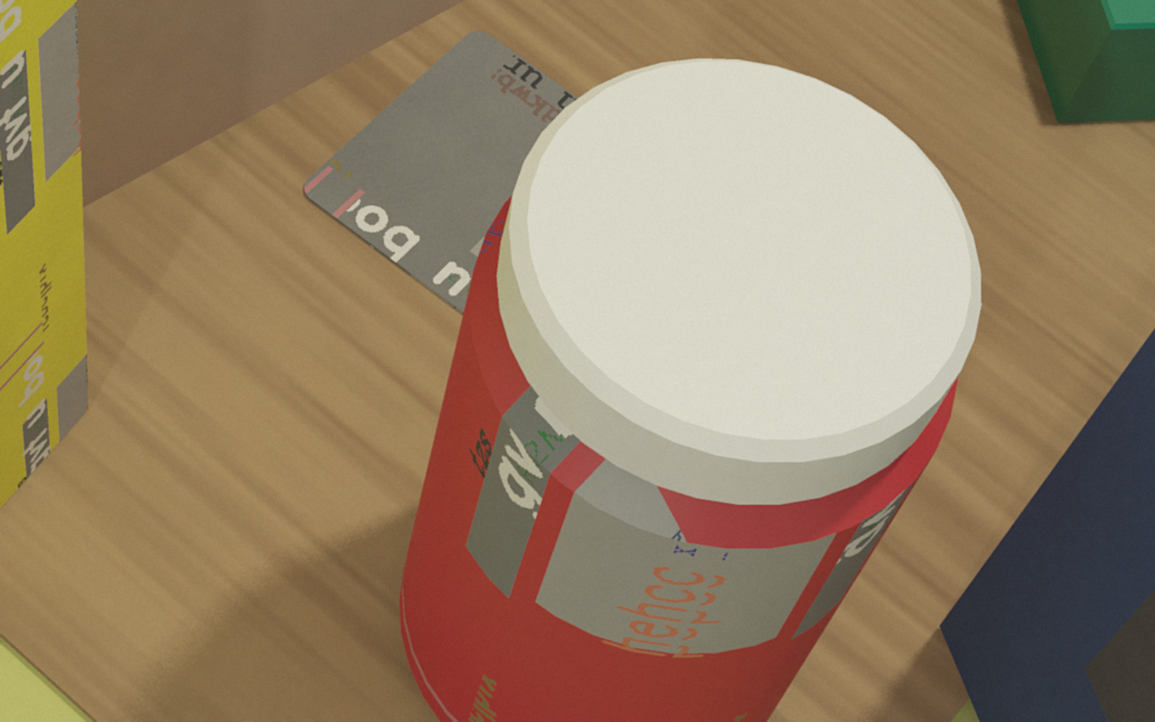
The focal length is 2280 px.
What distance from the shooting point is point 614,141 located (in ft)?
0.953

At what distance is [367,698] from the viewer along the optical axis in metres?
0.372

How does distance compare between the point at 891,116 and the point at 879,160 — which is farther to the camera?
the point at 891,116

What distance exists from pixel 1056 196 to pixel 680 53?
3.13 inches

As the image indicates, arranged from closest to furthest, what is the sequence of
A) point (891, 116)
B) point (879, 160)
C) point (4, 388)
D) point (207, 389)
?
point (879, 160)
point (4, 388)
point (207, 389)
point (891, 116)

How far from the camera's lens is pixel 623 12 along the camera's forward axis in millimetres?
457

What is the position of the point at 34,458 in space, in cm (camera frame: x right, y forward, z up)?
(-9.0, 38.0, -1.6)

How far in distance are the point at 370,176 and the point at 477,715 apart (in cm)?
11.7

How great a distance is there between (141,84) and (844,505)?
165 mm

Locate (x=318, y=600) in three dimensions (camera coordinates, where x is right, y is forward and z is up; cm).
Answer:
(-4.3, 38.0, -4.0)

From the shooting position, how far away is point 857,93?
45.6cm

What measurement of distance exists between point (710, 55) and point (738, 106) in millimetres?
161

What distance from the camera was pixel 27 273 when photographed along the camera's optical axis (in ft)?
1.096

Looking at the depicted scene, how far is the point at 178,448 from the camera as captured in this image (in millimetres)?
390

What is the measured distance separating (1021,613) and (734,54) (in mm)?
142

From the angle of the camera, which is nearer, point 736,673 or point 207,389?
point 736,673

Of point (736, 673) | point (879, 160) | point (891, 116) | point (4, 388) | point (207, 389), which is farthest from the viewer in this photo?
point (891, 116)

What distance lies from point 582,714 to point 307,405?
0.300 feet

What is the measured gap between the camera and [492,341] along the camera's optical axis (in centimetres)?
29.3

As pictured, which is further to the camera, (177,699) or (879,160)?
(177,699)

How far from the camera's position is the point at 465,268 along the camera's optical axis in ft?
1.371

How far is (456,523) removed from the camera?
0.322 metres

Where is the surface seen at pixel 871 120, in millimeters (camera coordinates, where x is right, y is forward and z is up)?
(39, 299, 32)
